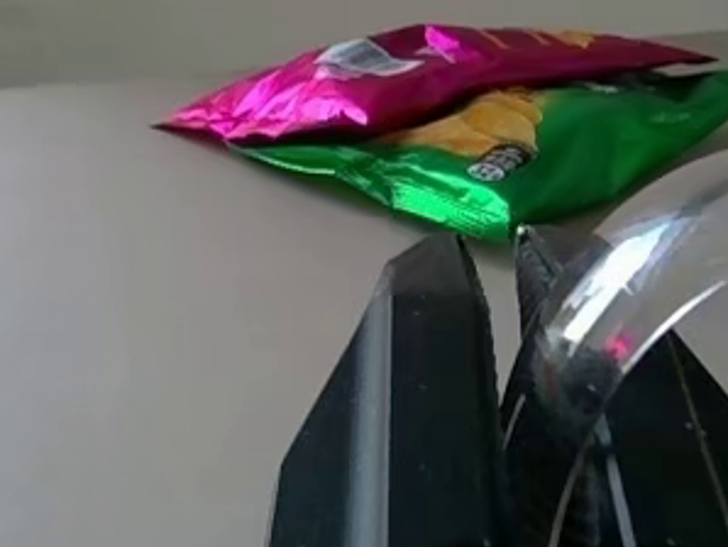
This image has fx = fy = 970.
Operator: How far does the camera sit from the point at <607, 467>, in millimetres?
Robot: Estimated at 66 millimetres.
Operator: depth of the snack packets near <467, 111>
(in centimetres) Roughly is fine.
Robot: Looks like 33 centimetres.
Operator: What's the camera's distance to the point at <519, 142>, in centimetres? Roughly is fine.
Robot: 31 centimetres or so.
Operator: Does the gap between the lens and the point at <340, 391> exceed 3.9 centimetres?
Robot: yes
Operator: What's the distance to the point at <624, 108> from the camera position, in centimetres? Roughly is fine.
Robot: It's roughly 34 centimetres from the lens.
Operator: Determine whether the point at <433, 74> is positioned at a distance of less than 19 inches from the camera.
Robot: yes
